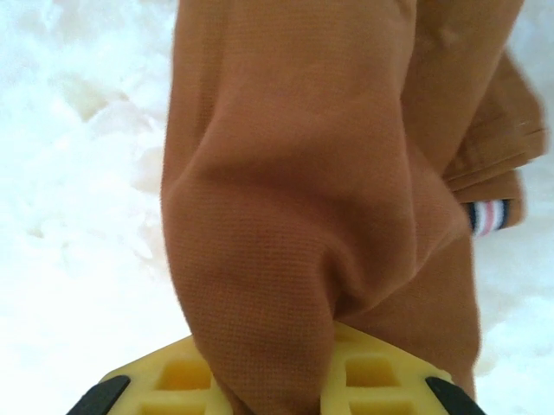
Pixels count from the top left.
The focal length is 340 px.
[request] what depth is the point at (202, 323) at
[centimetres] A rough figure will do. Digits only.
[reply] 6
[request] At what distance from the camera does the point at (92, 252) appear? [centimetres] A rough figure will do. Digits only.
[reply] 20
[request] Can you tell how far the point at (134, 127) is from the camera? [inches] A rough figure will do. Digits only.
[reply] 8
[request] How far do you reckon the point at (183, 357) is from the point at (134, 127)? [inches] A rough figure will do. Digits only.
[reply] 6
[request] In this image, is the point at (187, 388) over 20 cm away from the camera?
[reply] No.
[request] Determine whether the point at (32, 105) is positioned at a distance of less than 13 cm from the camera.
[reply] No.
